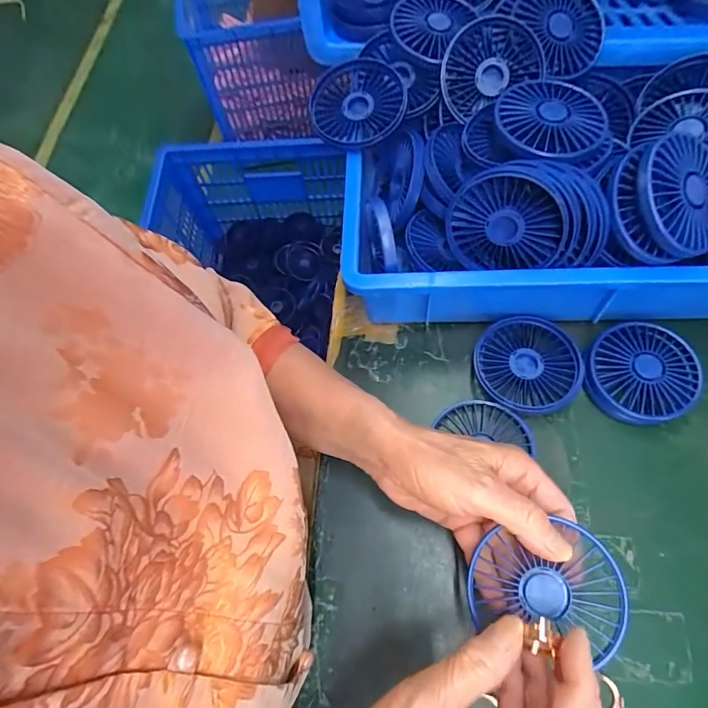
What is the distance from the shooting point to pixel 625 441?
0.34 m

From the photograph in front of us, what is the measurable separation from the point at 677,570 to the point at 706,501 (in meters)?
0.06

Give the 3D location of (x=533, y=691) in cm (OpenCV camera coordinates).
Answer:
(9.4, 17.6, 20.5)

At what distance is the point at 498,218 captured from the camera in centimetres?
32.6

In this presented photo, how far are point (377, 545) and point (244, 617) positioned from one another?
142 mm

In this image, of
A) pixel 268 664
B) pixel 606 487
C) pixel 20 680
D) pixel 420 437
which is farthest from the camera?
pixel 606 487

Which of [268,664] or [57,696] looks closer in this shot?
[57,696]

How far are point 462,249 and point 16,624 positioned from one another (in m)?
0.34

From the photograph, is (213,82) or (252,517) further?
(213,82)

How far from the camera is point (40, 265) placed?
0.555 ft

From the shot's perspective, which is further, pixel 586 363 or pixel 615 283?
pixel 586 363

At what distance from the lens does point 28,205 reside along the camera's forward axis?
0.17 metres

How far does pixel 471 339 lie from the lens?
39.7 centimetres

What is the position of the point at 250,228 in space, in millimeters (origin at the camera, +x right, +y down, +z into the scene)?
(-252, -310, 1142)

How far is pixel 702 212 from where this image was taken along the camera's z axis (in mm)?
307

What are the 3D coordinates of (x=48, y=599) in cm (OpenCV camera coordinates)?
(-10.7, 8.7, 15.5)

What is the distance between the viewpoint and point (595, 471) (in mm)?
331

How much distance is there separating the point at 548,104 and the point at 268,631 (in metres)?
0.41

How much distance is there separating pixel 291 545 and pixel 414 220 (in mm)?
283

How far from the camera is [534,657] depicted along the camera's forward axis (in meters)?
0.21

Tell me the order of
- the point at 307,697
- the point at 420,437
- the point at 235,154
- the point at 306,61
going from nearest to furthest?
the point at 420,437
the point at 307,697
the point at 235,154
the point at 306,61

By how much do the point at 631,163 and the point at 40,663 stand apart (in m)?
0.42

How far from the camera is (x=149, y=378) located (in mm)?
203
